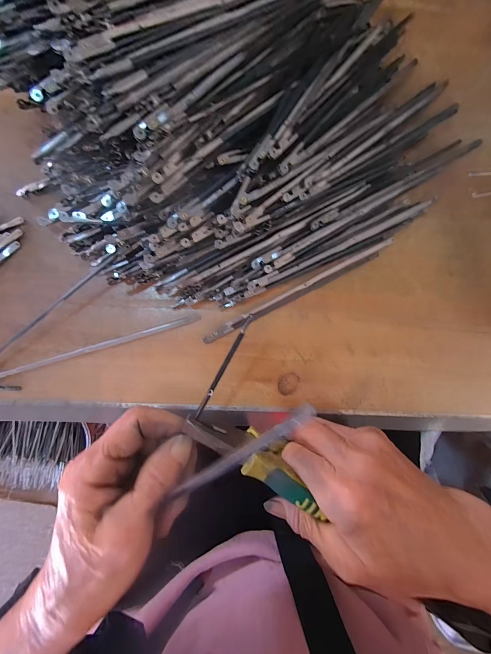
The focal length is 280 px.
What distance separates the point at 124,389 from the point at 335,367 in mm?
183

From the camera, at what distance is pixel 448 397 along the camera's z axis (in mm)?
262

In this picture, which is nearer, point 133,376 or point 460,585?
point 460,585

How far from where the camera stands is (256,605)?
24.0cm

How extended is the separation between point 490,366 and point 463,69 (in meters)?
0.28

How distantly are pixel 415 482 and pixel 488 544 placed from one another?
0.158 ft

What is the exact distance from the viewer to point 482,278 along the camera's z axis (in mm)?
259

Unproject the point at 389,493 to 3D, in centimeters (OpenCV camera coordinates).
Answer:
(8.3, 9.6, 16.3)

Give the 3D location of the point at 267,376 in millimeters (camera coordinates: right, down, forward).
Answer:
(19, 43, 246)

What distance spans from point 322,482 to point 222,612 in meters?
0.17

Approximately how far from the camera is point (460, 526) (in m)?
0.17

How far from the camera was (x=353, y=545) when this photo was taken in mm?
158

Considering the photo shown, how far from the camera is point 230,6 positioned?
6.82 inches

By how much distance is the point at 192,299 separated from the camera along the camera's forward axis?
22.9 centimetres

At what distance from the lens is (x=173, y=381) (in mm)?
241

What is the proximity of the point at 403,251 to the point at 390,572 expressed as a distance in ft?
0.77

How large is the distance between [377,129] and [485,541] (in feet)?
0.99

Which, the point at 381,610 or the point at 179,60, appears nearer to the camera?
the point at 179,60

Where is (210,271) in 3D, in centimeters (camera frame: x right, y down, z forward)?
(-2.6, -4.2, 21.6)

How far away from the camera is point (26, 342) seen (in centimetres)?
22.7

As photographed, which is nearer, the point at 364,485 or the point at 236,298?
the point at 364,485
